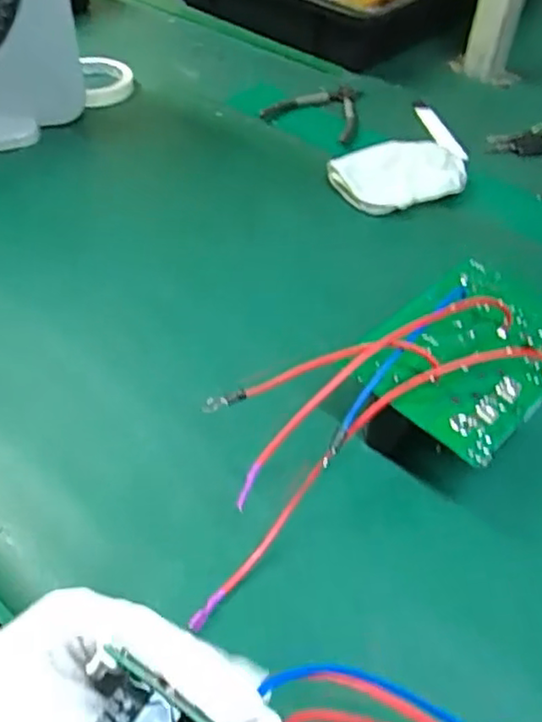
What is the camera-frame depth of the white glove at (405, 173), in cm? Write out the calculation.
Opposite edges: (340, 195), (462, 160)
Actual size across the view ≈ 12.9 cm
Size in the image = √((462 - 340)² + (195 - 160)²) = 127 px
Focal length ≈ 650 px
Distance = focal length · actual size / size in the image = 650 · 12.9 / 127 = 66.0 cm
